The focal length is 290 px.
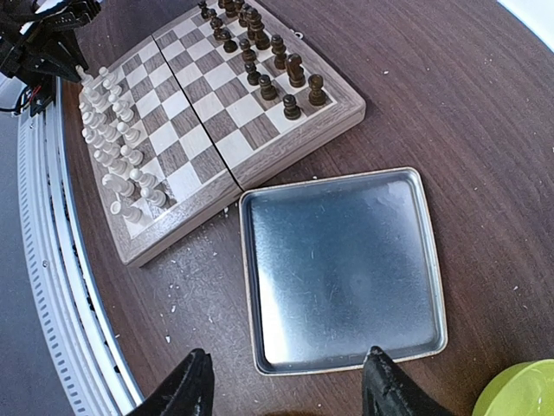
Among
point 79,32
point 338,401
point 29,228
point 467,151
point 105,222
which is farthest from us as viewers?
point 79,32

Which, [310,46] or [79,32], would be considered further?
[79,32]

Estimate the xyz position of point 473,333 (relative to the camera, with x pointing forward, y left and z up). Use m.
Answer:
(0.212, -0.175, -0.116)

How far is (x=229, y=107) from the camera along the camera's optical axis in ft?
0.932

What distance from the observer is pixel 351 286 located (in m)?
0.244

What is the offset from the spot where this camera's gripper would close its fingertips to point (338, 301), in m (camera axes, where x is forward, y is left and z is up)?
(0.151, -0.047, -0.028)

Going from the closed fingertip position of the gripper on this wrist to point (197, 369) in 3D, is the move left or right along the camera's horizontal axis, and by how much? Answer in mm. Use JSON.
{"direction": "left", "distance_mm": 28}

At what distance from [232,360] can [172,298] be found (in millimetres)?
84

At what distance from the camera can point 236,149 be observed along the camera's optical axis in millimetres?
269

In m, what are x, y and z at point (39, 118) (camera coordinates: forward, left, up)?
(0.395, 0.443, 0.161)

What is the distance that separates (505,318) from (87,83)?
54.5 cm

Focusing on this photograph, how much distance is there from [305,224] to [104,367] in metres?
0.281

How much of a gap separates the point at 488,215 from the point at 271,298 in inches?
8.77

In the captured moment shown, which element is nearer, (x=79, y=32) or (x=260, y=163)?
(x=260, y=163)

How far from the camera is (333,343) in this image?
9.21 inches

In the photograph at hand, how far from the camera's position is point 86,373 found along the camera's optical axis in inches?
10.20

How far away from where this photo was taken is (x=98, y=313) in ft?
0.915

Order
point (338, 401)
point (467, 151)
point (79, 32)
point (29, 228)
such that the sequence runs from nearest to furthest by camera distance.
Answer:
point (338, 401)
point (467, 151)
point (29, 228)
point (79, 32)

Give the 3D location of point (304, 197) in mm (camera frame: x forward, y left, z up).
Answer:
(271, -21, 8)

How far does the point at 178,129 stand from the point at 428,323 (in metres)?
0.307

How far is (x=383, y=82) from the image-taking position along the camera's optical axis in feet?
0.955

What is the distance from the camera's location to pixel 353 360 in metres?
0.227

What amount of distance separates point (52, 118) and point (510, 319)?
2.266 feet

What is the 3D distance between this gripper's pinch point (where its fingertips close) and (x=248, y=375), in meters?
0.181

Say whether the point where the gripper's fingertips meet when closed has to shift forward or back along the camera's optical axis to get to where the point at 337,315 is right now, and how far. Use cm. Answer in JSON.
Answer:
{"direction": "forward", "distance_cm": 14.8}

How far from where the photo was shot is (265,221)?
0.271m

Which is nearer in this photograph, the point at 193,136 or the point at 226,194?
the point at 226,194
